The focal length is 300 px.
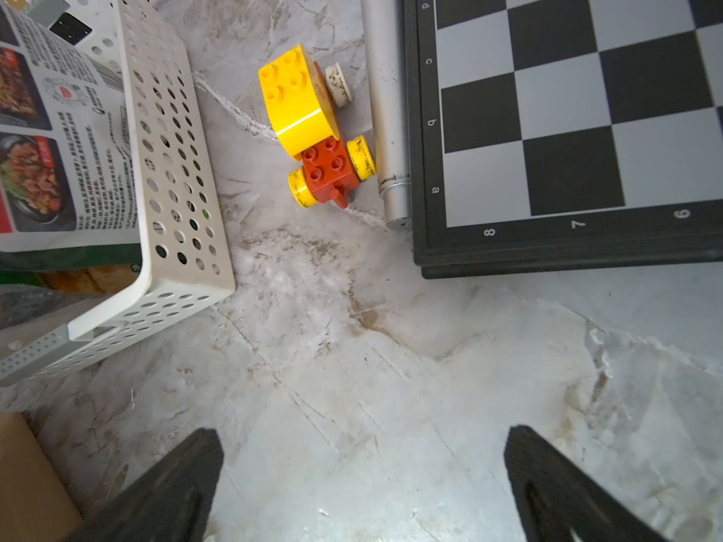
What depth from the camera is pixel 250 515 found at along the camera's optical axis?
20.9 cm

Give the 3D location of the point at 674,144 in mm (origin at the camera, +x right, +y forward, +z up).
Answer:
(144, 138, 54)

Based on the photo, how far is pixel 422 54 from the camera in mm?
187

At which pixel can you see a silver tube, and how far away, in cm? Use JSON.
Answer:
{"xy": [387, 116], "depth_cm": 19.7}

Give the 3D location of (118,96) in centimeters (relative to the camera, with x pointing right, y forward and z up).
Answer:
(-15.8, 19.8, 10.6)

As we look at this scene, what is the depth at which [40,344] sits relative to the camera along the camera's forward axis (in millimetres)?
180

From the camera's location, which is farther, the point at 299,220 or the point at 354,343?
the point at 299,220

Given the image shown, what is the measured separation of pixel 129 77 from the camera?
8.06 inches

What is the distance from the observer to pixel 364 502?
0.189 meters

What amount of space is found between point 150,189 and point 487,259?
0.673 ft

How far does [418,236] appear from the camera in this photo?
167mm

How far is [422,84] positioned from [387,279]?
0.116 m

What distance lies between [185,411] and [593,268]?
299 mm

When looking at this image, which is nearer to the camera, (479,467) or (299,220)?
(479,467)

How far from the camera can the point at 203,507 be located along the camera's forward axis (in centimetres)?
8.7

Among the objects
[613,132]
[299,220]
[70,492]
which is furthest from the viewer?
[70,492]

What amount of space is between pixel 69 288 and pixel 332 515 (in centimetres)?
20.4

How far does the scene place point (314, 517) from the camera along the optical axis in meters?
0.196
